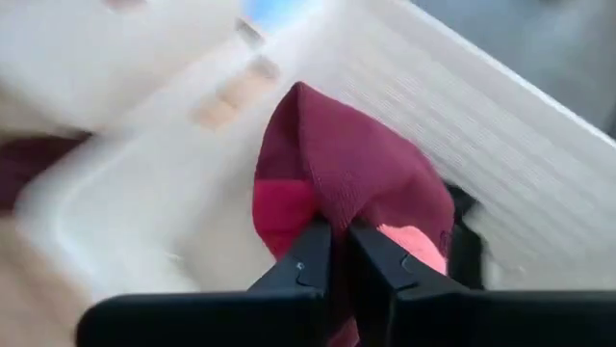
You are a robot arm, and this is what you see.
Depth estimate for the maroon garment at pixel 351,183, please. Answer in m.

0.104 metres.

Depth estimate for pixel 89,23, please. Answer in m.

0.268 metres.

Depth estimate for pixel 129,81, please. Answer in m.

0.348 metres.

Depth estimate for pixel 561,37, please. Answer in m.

2.014 metres.

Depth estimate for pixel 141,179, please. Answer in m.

0.217 metres.

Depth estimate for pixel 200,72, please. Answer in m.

0.214 metres.

